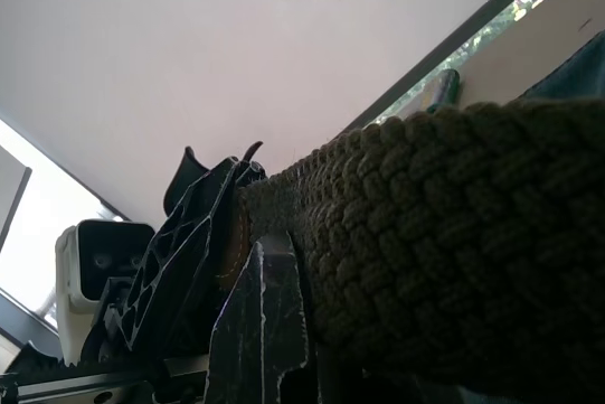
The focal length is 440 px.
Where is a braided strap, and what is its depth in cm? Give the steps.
Location: (463, 237)
Edges: (436, 112), (436, 381)
Span in the image = 381 - 112 = 269 px
Real span ≈ 3.9 cm
Distance from the camera = focal length · real span / span in the image = 440 · 3.9 / 269 = 6.4 cm
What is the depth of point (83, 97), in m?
1.323
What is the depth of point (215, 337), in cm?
7.1
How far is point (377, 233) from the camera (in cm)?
6.6
